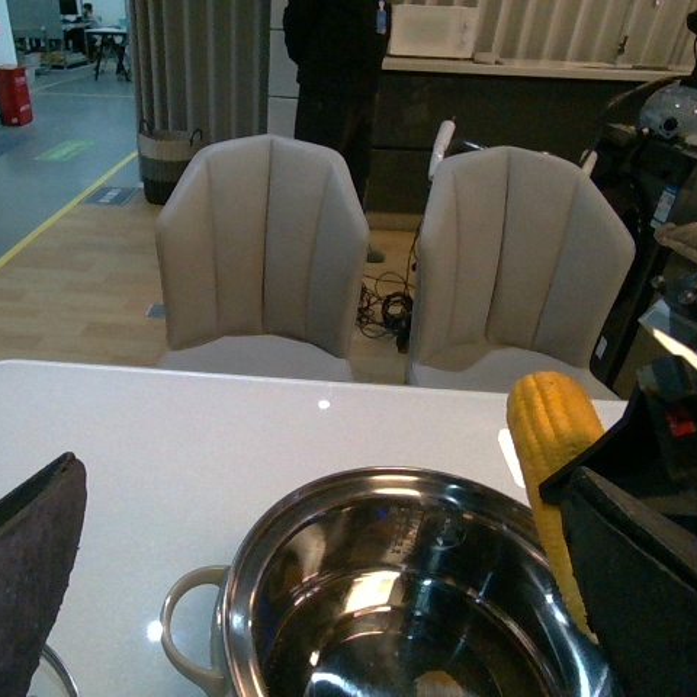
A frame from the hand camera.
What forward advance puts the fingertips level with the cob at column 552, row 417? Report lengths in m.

0.163 meters.

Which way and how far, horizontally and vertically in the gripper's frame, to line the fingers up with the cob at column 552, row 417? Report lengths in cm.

Shift 13.7 centimeters to the right and 10.5 centimeters down.

